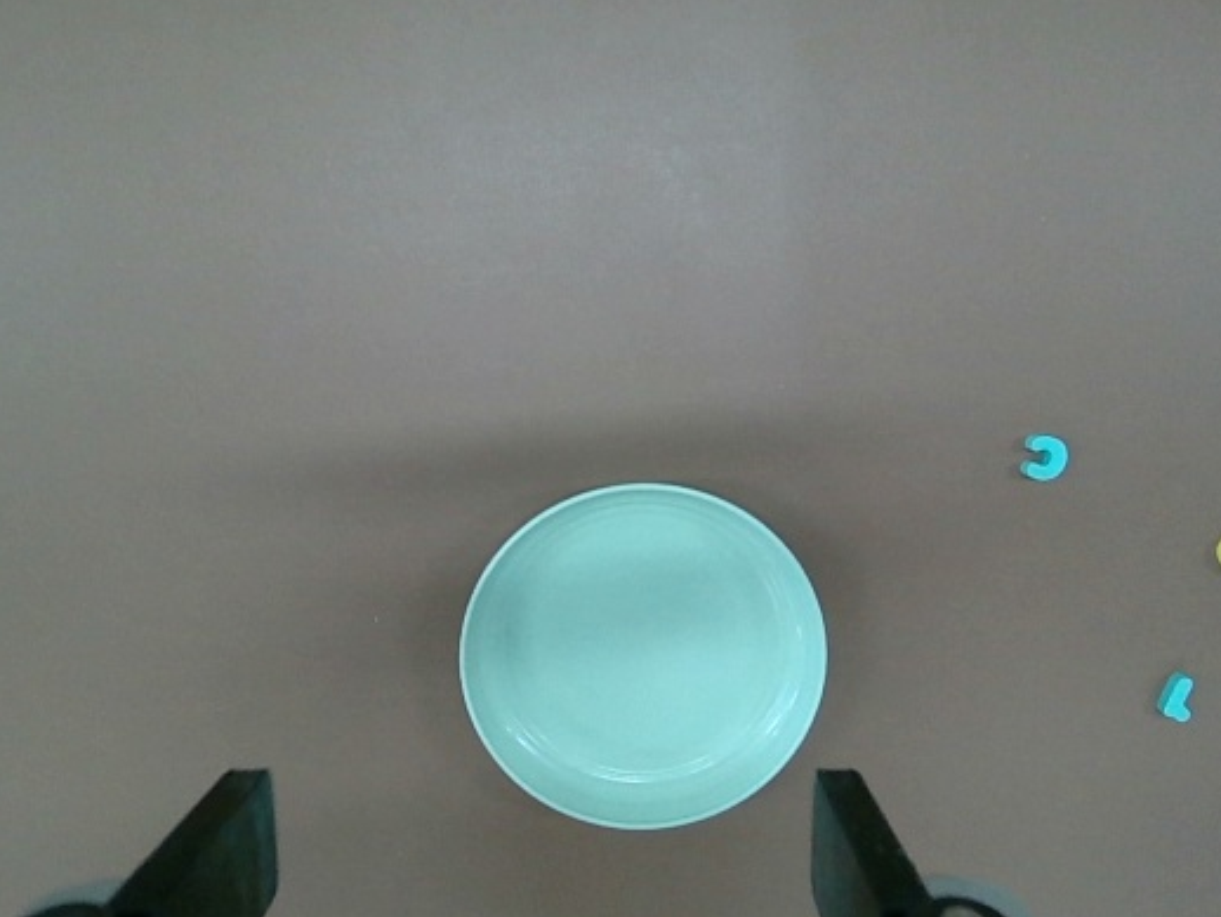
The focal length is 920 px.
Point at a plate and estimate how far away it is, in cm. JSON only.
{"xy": [647, 635], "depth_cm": 51.1}
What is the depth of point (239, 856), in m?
0.136
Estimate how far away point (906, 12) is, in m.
0.461
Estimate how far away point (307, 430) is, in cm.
49.1
